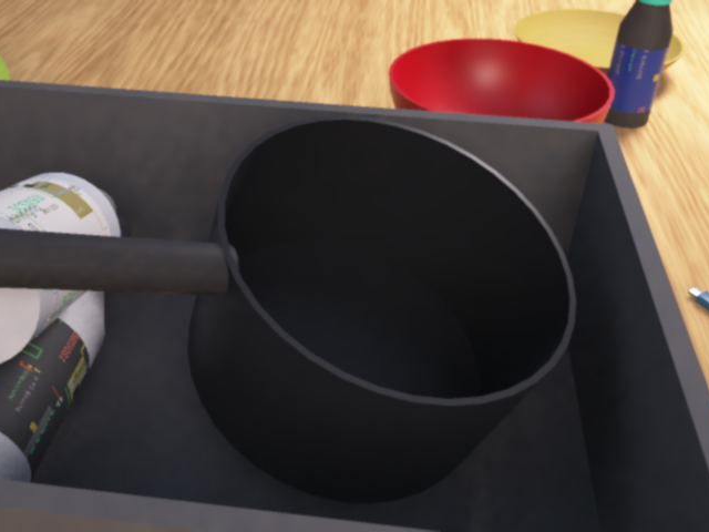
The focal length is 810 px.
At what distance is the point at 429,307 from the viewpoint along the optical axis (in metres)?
0.47

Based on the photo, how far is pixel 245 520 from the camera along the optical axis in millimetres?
242

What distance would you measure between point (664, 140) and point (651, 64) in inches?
2.64

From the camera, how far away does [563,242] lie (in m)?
0.51

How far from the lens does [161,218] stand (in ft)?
1.73

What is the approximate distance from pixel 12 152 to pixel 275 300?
0.21 m

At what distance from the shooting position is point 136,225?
0.53 metres

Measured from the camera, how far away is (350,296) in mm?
459

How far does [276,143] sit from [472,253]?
12.9 cm

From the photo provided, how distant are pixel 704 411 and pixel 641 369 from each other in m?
0.06

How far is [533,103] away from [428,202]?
30.8 centimetres

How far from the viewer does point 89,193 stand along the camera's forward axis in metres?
0.39

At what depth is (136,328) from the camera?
0.49 meters

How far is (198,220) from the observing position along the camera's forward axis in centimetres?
52.6

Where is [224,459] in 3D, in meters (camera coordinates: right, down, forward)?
(-0.066, 0.098, 0.409)

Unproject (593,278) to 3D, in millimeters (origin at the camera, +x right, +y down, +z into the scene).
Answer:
(129, 7, 444)

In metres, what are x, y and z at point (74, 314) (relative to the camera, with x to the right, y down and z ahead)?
(-0.146, 0.025, 0.417)

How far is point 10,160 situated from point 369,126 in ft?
0.81
